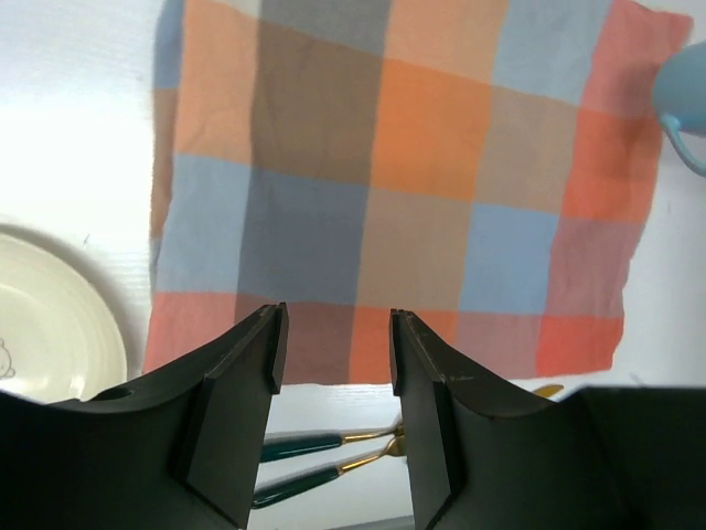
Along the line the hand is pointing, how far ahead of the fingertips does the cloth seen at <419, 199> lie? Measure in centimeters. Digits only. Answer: 20.3
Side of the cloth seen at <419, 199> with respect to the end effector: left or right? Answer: right
